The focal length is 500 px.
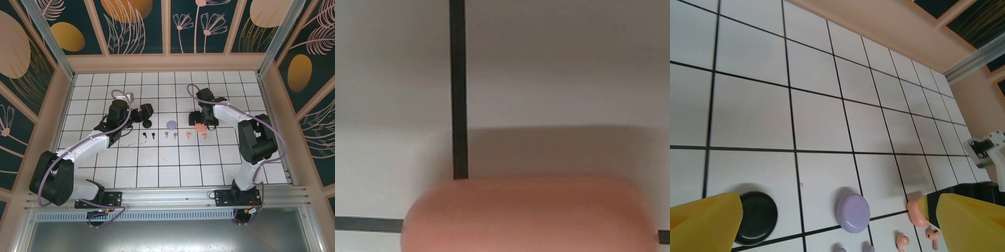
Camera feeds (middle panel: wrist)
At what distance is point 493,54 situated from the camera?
0.396ft

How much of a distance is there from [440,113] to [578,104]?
0.03 metres

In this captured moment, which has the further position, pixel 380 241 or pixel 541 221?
pixel 380 241

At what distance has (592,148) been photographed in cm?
12.4

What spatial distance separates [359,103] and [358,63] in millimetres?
10

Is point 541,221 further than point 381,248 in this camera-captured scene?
No

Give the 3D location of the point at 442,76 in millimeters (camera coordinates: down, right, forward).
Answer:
(-12, -15, 123)

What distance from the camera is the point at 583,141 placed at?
0.12 m

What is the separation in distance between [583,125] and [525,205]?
0.082ft

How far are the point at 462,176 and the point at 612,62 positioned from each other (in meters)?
0.05

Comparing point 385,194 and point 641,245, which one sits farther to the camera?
point 385,194

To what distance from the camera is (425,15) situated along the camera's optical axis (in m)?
0.12

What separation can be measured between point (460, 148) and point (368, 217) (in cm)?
3.2

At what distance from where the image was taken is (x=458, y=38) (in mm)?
121

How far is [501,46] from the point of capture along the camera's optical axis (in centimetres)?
12.0

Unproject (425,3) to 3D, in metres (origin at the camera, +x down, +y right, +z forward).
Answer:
(-0.030, -0.019, 0.119)

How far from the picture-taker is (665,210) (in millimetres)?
126

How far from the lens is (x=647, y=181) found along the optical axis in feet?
0.41

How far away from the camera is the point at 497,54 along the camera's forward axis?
12.0 cm

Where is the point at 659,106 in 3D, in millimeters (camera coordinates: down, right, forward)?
(-5, 38, 119)

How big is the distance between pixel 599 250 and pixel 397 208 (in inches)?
2.15
